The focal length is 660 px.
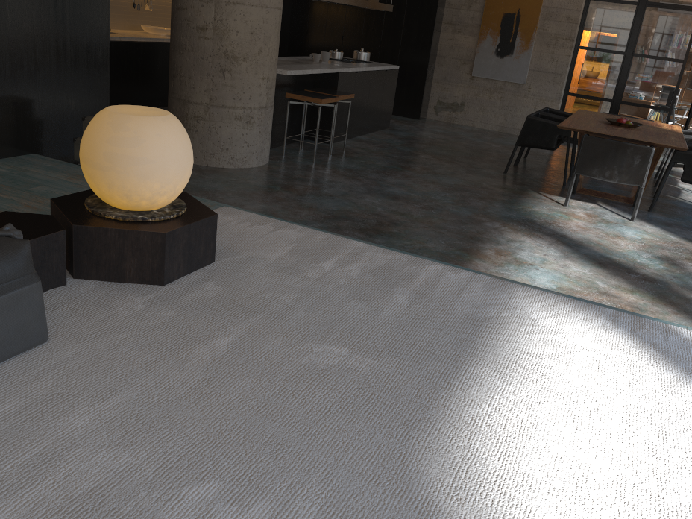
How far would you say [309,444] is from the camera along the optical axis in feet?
6.06

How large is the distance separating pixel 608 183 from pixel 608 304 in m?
4.47

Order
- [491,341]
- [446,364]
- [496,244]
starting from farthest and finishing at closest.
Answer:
1. [496,244]
2. [491,341]
3. [446,364]

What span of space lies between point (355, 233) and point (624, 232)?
2.76 meters

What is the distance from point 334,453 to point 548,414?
0.76 metres

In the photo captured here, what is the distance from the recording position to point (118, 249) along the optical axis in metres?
2.62

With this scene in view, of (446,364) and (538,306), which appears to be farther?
(538,306)

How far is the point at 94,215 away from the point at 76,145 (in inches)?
74.5

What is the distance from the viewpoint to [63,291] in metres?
2.52

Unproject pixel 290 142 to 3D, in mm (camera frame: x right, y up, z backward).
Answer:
(-687, 1452, -8155)

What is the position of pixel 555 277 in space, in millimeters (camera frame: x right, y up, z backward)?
(1517, -132, -4787)

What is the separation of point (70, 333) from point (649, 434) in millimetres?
1935

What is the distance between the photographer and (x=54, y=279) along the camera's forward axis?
99.3 inches

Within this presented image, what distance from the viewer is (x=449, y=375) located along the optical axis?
2299 mm

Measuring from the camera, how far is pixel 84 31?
14.9 ft

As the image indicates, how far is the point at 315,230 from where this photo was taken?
143 inches

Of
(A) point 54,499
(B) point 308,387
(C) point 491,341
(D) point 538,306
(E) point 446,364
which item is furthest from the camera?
(D) point 538,306

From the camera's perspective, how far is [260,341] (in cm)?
236

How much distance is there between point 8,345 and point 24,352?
84mm

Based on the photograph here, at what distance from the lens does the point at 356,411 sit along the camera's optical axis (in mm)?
2027

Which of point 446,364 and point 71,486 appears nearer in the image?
point 71,486

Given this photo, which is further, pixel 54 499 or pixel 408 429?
pixel 408 429

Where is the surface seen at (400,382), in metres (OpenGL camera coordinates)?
(0.18, -0.41, -2.22)
